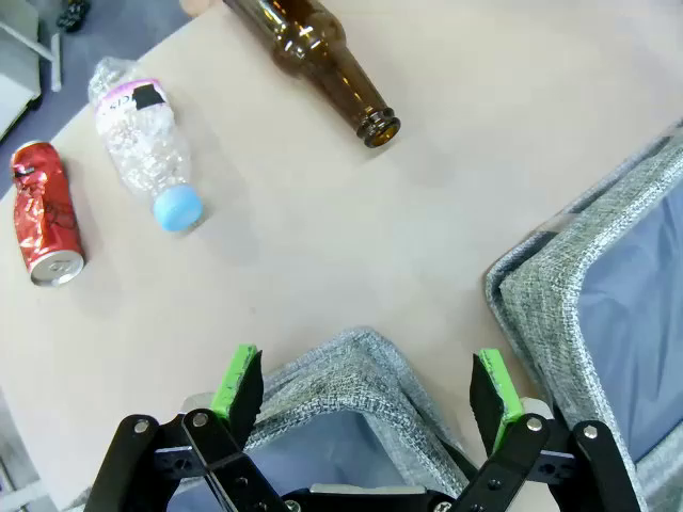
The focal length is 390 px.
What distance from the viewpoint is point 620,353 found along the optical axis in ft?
0.680

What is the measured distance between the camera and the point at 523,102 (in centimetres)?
23.7

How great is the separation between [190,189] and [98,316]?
14.1 cm

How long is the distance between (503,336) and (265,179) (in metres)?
0.190

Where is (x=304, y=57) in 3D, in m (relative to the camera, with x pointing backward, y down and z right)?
(-0.225, -0.132, -0.024)

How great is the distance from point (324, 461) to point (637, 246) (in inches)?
10.18

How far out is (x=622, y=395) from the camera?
204mm

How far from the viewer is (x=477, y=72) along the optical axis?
0.802 ft

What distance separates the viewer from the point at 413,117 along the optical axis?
0.249 metres

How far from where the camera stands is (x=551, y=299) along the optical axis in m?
0.139

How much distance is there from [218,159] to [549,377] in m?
0.255

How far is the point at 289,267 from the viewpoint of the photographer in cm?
25.2

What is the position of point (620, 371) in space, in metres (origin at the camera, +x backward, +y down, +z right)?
(-0.206, 0.074, 0.188)

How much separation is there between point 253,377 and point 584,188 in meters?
0.238

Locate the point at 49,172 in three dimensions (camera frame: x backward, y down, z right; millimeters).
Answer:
(-264, -78, -255)

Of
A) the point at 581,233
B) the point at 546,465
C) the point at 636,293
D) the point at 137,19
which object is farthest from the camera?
the point at 137,19

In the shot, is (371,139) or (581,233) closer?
(581,233)

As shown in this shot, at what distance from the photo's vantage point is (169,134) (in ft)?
0.827

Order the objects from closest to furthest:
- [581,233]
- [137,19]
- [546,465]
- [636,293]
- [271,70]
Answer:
1. [546,465]
2. [581,233]
3. [636,293]
4. [271,70]
5. [137,19]

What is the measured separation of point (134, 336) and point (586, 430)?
0.957 feet

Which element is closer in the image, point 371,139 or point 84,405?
point 371,139

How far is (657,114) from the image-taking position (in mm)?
219

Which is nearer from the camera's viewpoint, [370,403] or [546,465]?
[546,465]
